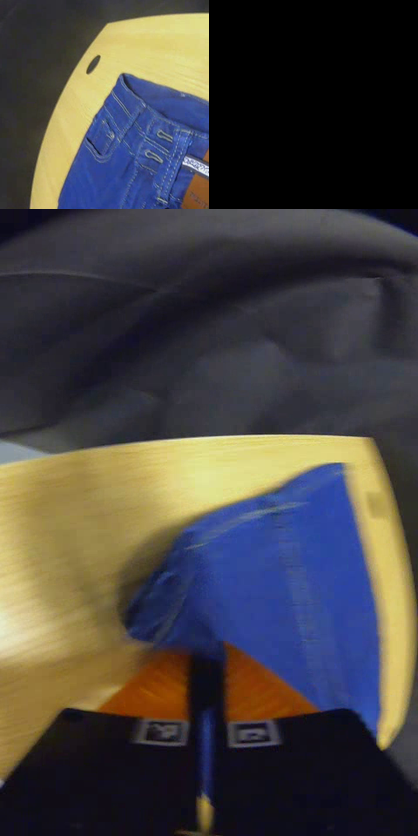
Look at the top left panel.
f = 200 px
Along the camera's viewing axis, pixel (x=132, y=183) is 181 mm out.
Of the pair pixel (x=157, y=122) and pixel (x=154, y=65), the one farther out is pixel (x=154, y=65).
The distance between the lens and pixel (x=129, y=113) is 242 mm.
The distance from the camera to pixel (x=204, y=117) is 152 mm.
